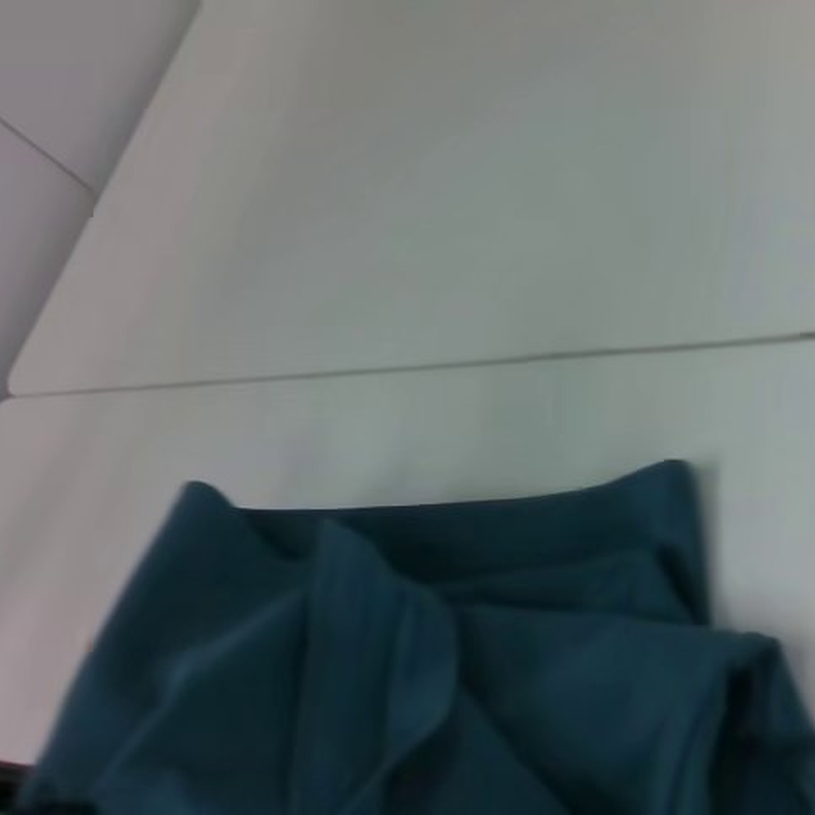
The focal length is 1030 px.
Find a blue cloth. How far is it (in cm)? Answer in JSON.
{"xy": [511, 657], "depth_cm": 41.4}
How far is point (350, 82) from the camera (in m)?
0.791
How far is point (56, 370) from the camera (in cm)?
82.2
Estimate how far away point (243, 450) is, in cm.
63.2
